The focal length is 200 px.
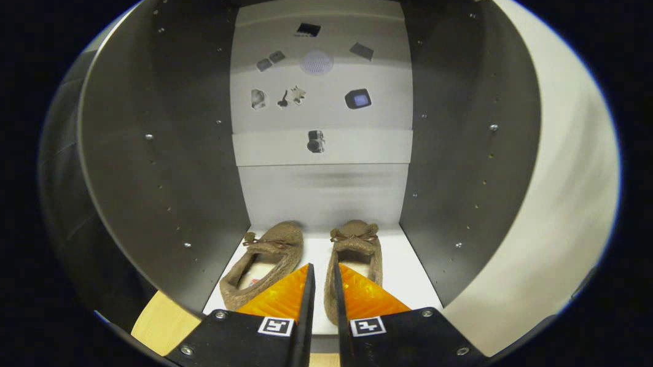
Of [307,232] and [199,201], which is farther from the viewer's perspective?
[307,232]

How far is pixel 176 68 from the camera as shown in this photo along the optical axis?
0.15m

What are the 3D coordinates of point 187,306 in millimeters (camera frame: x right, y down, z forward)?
(-185, 189, 167)

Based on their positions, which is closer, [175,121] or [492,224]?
[492,224]

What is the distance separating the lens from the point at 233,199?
357 millimetres

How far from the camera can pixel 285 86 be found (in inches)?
12.53

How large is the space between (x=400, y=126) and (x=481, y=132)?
7.72 inches

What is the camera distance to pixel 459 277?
0.583ft

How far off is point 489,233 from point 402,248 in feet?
0.70

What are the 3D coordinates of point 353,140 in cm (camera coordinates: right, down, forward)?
(4.9, -8.8, 35.3)

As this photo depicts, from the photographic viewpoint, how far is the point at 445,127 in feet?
0.74

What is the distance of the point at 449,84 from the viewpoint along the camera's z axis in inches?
7.49

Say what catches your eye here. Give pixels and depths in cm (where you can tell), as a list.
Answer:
- shoe cabinet [319,139]: 35.3 cm
- open door [565,199]
- shoes [284,236]: 30.3 cm

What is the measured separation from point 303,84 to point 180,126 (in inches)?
8.80

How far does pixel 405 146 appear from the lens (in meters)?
0.35

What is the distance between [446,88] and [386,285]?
332mm

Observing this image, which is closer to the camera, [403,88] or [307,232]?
[403,88]

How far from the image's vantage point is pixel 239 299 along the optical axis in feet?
0.53
